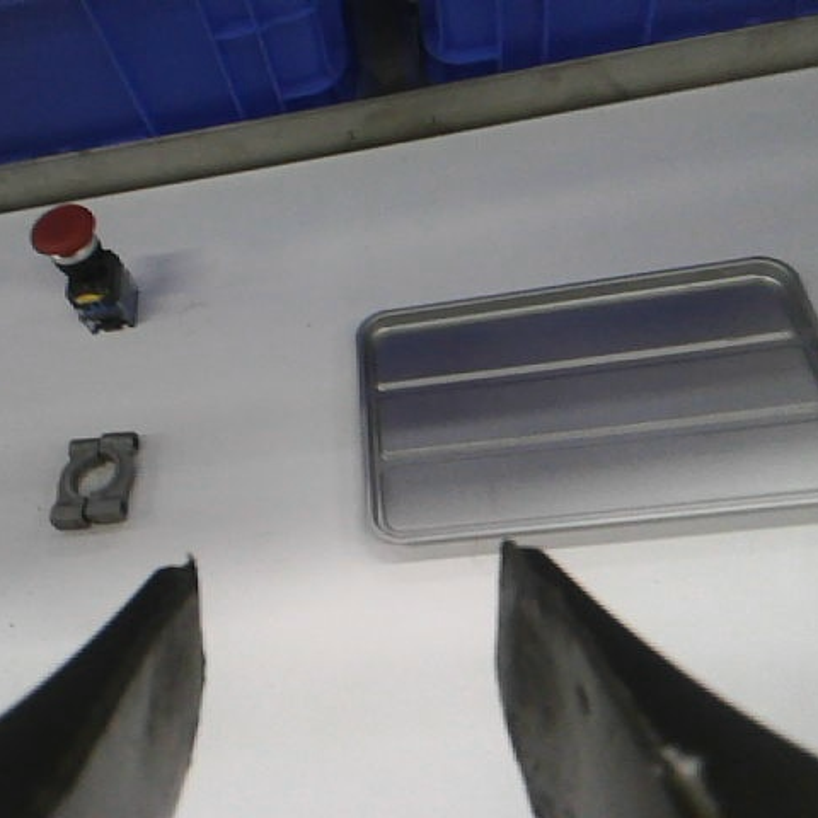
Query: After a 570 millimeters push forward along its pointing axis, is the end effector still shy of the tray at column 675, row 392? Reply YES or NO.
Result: NO
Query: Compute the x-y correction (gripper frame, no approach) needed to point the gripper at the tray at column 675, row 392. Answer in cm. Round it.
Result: In the gripper frame, pointing the fingers straight at the tray at column 675, row 392 calls for a shift of 17 centimeters to the right and 8 centimeters down.
